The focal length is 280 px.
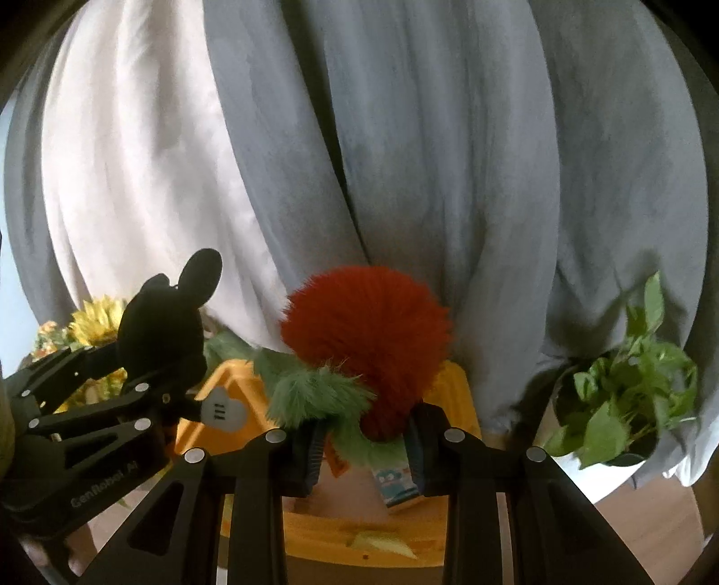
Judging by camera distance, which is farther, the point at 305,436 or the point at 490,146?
the point at 490,146

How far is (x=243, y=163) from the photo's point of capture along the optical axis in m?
0.28

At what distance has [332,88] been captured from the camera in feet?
0.59

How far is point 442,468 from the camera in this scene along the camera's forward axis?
6.8cm

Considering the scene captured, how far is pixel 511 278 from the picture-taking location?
20.4 cm

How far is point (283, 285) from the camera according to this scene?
372mm

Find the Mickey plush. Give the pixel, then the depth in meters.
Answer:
[162, 324], 0.120 meters

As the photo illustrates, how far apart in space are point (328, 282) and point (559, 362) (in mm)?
389

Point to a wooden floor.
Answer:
[651,527]

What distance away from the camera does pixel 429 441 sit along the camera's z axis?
76 millimetres

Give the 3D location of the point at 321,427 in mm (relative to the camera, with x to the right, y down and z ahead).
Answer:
(-15, 42, 91)

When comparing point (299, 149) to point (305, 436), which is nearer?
point (305, 436)

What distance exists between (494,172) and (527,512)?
20.2 cm

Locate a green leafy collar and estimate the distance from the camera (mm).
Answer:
(318,394), 90 mm

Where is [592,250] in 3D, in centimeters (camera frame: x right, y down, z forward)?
(24.5, -6.3, 21.7)

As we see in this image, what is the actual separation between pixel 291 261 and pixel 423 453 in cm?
23.9

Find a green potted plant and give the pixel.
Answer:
[624,396]

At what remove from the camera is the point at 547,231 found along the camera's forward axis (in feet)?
0.59

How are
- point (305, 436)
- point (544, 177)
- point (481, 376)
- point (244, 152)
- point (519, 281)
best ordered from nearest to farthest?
point (305, 436) → point (544, 177) → point (519, 281) → point (244, 152) → point (481, 376)

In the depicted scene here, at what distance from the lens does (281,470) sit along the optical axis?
0.228ft

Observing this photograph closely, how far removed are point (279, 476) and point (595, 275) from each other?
33.3 cm
